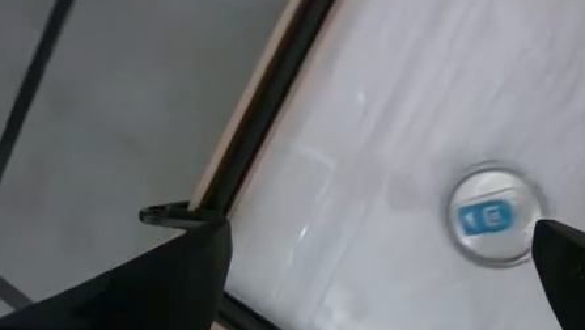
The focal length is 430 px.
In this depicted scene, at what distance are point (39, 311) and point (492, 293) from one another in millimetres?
316

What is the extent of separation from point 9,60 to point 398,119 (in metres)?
1.682

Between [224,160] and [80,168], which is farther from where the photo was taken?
[80,168]

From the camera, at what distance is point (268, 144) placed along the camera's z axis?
371 millimetres

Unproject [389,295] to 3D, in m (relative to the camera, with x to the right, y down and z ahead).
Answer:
(0.078, 0.105, 0.335)

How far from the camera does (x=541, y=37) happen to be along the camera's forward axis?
0.966 feet

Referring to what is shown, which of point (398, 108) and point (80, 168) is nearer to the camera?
point (398, 108)

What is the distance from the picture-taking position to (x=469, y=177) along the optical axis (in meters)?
0.313

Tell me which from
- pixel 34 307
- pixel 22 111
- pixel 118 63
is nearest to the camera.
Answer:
pixel 34 307

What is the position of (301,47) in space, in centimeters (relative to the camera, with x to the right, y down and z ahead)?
(0.8, -9.7, 35.1)

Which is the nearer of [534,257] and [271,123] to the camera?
[534,257]

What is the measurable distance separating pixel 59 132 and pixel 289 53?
54.87 inches

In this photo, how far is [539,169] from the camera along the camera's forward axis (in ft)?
0.968

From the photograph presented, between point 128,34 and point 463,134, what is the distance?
1.339 meters

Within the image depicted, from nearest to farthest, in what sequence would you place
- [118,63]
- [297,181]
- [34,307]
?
[34,307]
[297,181]
[118,63]

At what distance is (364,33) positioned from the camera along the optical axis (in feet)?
1.121

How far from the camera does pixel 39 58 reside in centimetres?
154.2

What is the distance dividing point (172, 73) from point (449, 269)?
1208mm

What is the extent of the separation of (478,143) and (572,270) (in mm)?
245

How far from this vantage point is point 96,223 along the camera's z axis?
1451 mm

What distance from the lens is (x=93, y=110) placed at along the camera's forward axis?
146.2cm

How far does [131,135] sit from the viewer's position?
1.408m

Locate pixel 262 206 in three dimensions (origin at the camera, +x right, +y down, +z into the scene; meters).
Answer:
(-0.025, 0.036, 0.374)
